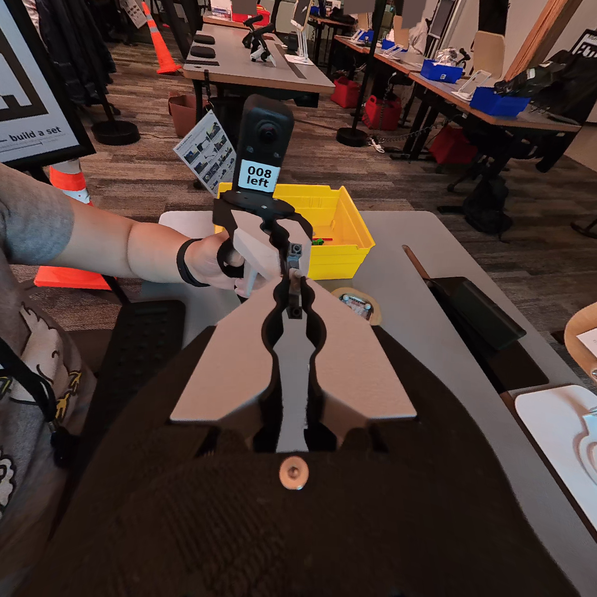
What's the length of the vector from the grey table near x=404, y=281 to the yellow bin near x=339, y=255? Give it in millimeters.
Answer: approximately 186 mm
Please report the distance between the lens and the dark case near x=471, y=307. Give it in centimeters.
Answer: approximately 48.1 cm
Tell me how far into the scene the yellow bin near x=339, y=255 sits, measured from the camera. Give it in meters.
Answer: approximately 0.467 m
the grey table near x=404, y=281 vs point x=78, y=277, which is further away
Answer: point x=78, y=277
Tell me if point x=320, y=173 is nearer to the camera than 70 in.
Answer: no
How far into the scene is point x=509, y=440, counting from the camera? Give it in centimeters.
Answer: approximately 36.6 cm
